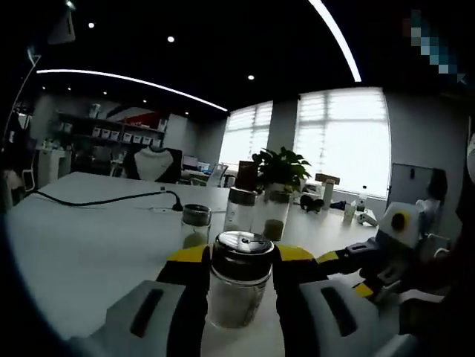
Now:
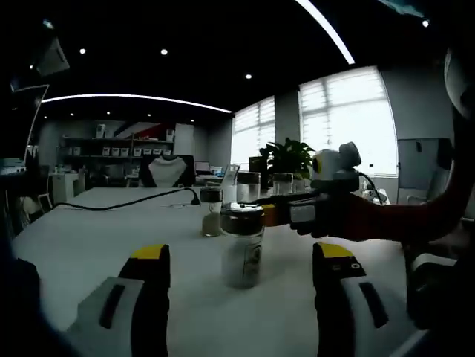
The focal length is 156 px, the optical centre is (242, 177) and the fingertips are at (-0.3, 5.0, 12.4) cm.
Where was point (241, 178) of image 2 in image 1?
[235, 198]
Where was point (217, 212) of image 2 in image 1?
[203, 234]
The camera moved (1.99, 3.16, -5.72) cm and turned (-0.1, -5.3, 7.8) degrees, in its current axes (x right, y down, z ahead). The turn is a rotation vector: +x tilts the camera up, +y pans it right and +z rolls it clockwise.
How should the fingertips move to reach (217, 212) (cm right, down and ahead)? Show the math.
In image 1: (203, 234)
Lens distortion: too large to triangulate
Depth ≈ 28.4 cm
Right of the camera = (x - centre x) · depth / focal length = (217 - 242) · 28.4 / 156 = -4.6 cm
Down from the camera = (y - centre y) · depth / focal length = (212 - 177) · 28.4 / 156 = 6.4 cm
Offset = (right, down, depth) - fingertips = (-4.6, 6.4, 28.4) - (-0.3, 5.0, 12.4) = (-4.3, 1.4, 16.0) cm
Would the fingertips close on that exact spot? no
